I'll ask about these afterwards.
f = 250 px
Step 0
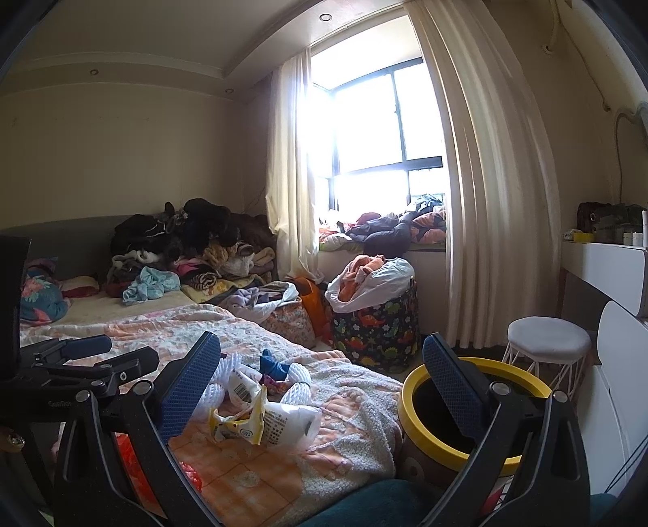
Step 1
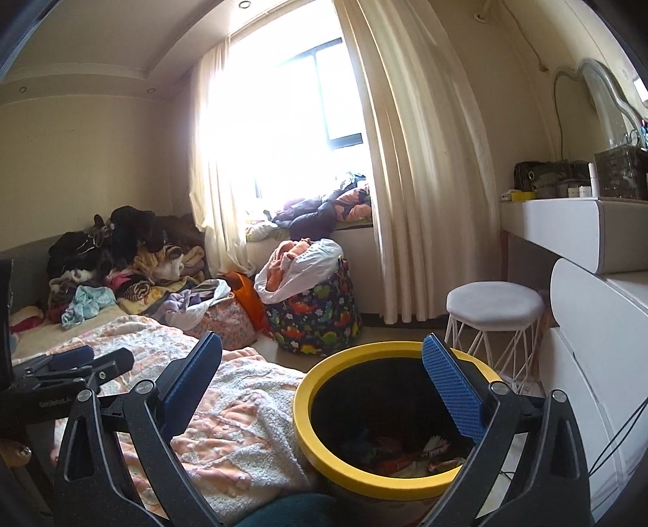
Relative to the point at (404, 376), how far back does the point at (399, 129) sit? 0.74 m.
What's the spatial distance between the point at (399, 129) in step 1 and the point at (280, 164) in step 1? 1.61 m.
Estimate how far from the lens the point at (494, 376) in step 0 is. 0.34 m.
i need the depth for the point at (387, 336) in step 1 1.40 m.
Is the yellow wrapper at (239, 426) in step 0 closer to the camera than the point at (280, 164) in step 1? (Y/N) Y.
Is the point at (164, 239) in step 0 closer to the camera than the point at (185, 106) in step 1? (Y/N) Y.
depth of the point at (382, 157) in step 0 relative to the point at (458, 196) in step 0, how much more 1.21 m.
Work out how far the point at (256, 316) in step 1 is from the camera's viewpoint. 1.74 m.
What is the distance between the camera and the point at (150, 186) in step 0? 1.98 m.
